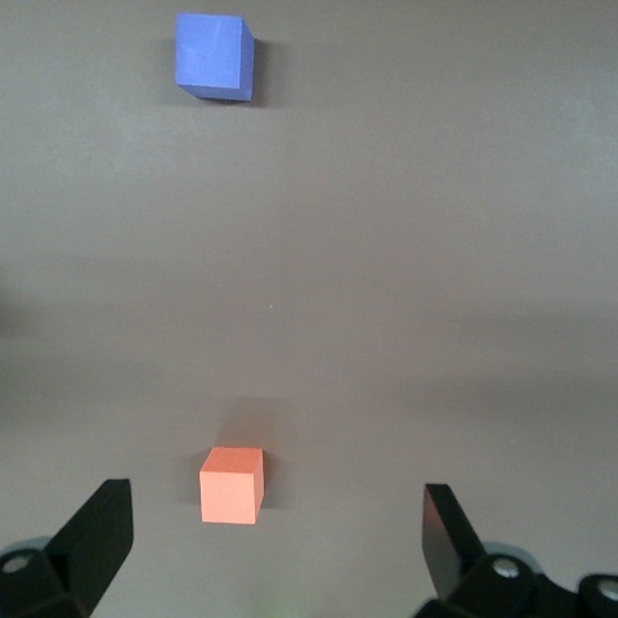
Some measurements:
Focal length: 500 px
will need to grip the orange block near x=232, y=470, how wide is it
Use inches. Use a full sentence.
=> The real width of the orange block near x=232, y=470 is roughly 2.8 in.
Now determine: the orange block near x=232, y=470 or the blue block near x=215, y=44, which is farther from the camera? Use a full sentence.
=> Measured from the camera, the farther of the orange block near x=232, y=470 and the blue block near x=215, y=44 is the orange block.
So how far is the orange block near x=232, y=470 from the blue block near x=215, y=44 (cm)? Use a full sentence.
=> As the crow flies, the orange block near x=232, y=470 to the blue block near x=215, y=44 is 43.1 cm.
